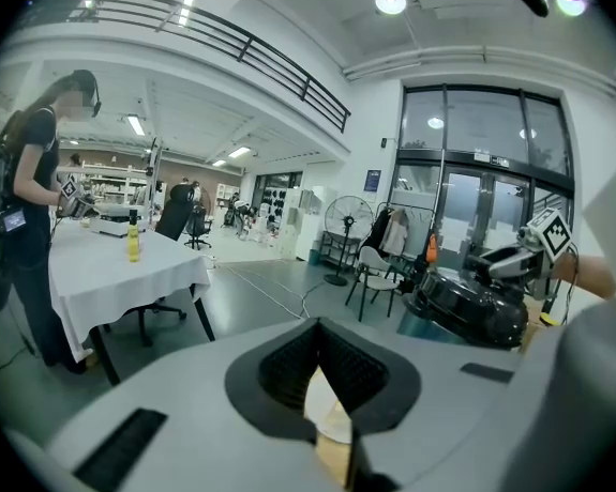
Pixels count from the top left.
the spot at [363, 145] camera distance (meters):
2.974
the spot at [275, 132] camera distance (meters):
2.956
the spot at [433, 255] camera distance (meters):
2.068
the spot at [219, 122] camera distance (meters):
2.627
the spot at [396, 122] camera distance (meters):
2.469
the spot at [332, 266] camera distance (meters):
3.458
